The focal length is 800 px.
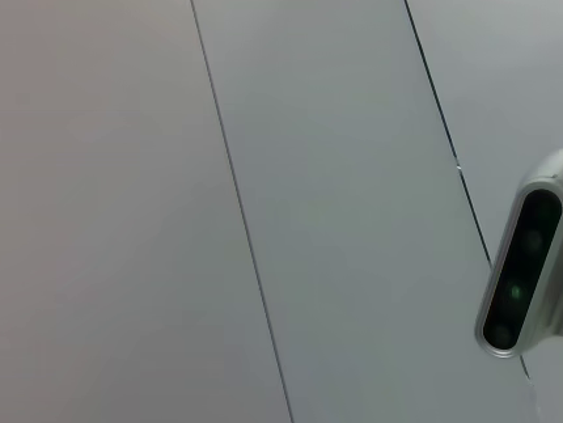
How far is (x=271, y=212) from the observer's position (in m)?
0.683

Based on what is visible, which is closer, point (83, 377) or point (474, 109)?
point (83, 377)

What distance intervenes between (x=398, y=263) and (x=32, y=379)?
367 mm

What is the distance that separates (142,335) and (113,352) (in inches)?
1.01

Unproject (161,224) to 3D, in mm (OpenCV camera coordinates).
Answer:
(-89, 10, 592)

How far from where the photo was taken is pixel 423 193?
782mm

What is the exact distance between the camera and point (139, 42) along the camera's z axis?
2.120 feet

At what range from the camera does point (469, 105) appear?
0.793 m

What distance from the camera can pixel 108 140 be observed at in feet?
1.934

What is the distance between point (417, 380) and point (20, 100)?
40.5 centimetres

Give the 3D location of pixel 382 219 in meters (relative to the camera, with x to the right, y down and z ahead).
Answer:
(0.095, 0.007, 0.745)

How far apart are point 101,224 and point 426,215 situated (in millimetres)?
343

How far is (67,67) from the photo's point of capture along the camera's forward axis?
1.941 ft

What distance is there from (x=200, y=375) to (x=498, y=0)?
47.1 cm

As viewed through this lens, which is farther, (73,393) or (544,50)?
(544,50)

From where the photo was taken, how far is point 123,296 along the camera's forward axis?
21.60 inches

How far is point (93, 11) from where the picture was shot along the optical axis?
62.8 centimetres

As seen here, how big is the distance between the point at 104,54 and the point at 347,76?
256 millimetres

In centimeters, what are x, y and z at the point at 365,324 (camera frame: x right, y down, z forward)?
(7.4, 10.0, 69.8)

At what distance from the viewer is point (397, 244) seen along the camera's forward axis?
746 millimetres
